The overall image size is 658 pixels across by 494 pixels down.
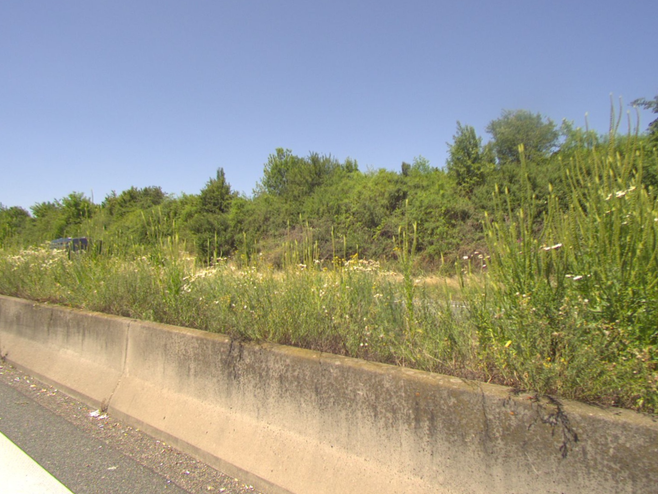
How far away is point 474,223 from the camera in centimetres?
2667

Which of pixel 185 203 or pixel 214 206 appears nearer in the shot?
pixel 214 206

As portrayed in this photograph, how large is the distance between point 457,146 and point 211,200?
25.4 metres

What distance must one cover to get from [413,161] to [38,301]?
3400 centimetres

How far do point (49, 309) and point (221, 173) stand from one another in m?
45.9

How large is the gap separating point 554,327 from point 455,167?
825 inches

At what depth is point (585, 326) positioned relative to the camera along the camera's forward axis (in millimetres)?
11686

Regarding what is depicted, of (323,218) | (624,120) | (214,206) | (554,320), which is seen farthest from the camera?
(214,206)

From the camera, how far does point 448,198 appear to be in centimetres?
2812

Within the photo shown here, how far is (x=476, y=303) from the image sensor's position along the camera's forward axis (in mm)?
3767

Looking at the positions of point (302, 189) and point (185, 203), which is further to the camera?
point (185, 203)

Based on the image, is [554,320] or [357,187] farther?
[357,187]

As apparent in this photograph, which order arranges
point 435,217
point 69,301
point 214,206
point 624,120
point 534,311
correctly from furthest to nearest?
point 214,206
point 435,217
point 534,311
point 69,301
point 624,120

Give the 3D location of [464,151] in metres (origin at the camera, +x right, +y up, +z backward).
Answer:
(9.13, 6.29, -30.81)

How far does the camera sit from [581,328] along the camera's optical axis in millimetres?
10973

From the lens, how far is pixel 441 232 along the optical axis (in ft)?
87.2

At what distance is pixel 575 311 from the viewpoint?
16.3 meters

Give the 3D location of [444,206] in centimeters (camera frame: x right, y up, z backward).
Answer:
(710, 246, -2813)

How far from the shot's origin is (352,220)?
1269 inches

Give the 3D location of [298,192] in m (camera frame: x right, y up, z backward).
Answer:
(-2.58, 4.61, -39.25)

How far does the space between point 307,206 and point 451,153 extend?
38.6 ft

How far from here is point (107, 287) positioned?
629 centimetres

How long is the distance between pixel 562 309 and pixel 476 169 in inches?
576
